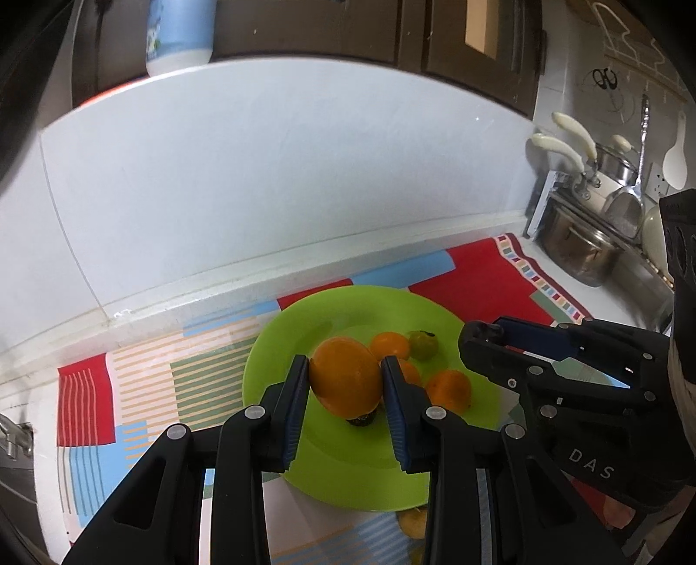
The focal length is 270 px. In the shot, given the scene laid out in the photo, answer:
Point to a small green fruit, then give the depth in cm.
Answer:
[422, 344], 22.7 cm

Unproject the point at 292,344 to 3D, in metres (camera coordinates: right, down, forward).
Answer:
(-0.047, 0.045, 0.235)

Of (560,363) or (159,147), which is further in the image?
(560,363)

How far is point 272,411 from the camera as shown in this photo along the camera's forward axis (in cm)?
8.0

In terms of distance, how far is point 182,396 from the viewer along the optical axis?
195 mm

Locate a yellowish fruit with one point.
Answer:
[413,523]

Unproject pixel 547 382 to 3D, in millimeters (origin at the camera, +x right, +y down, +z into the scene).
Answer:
(81, 35, 80)

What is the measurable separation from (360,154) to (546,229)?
45.4 centimetres

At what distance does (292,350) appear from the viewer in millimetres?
232

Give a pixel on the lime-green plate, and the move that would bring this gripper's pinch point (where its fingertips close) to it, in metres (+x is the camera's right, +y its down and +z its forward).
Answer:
(330, 313), offset (-0.014, -0.016, 0.135)

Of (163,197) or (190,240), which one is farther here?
(190,240)

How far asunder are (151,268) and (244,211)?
10.4cm

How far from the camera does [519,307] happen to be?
1.017 ft

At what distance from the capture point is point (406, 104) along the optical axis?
0.701 feet

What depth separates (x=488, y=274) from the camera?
353 mm

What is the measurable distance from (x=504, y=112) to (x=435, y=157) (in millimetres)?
161

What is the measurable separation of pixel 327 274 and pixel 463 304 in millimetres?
168

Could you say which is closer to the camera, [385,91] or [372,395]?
[372,395]

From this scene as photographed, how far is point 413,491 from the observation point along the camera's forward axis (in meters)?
0.141

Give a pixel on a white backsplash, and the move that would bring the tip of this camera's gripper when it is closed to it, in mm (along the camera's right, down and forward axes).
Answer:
(261,183), offset (-71, -131, 78)

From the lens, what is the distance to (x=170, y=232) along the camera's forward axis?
19.1 cm
